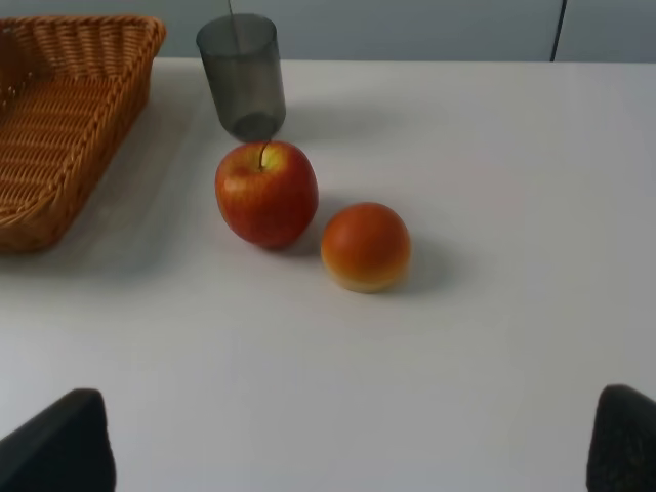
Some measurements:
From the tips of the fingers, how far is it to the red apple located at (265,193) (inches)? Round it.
14
